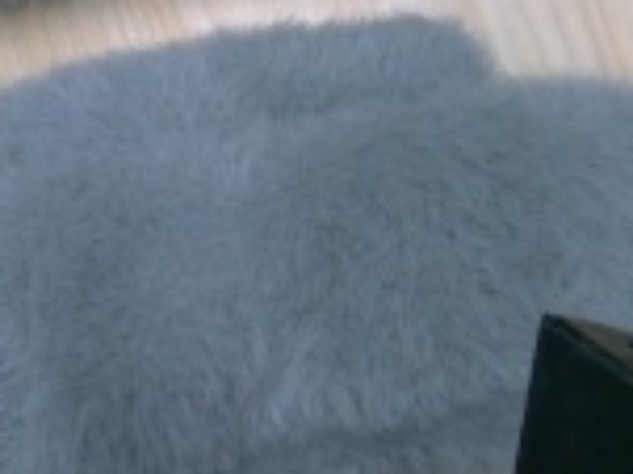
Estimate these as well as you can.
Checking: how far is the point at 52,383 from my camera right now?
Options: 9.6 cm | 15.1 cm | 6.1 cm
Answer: 15.1 cm
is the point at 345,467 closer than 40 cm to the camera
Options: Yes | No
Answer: Yes
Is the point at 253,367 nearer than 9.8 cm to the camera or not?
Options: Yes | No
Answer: No
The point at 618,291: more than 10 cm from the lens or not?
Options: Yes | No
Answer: Yes
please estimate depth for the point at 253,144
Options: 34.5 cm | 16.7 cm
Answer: 16.7 cm
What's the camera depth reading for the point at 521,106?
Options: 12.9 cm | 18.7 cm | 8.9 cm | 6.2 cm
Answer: 18.7 cm
